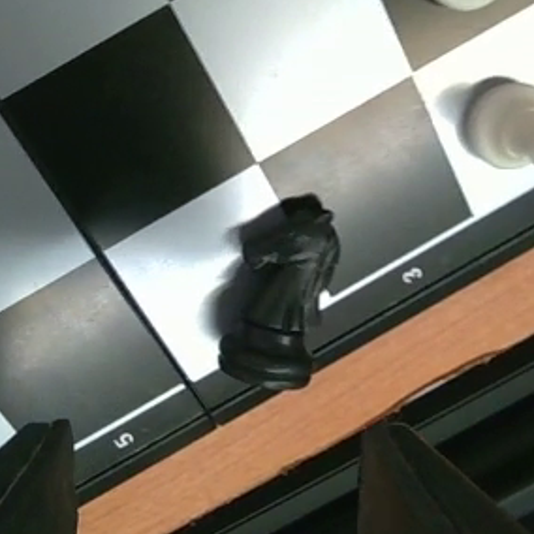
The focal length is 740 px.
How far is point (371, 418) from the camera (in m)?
0.174
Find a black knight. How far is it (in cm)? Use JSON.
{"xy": [279, 292], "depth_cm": 13.0}
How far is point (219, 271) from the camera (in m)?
0.137
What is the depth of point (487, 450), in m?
0.198
